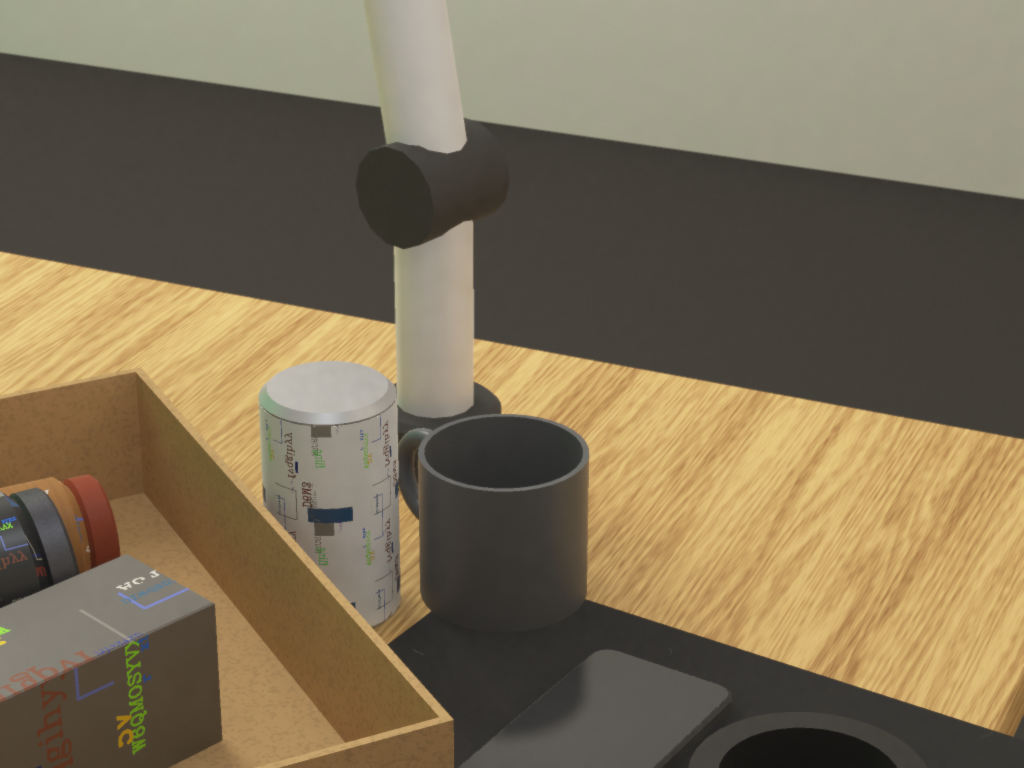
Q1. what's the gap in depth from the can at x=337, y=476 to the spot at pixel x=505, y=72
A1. about 2.55 m

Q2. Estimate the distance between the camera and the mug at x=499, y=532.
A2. about 1.22 m

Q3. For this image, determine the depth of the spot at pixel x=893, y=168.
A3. about 3.57 m

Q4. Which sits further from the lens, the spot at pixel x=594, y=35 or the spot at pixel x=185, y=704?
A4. the spot at pixel x=594, y=35

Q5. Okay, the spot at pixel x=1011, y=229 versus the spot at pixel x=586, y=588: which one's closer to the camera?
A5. the spot at pixel x=586, y=588

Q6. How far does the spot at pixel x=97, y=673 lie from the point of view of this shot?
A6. about 1.08 m

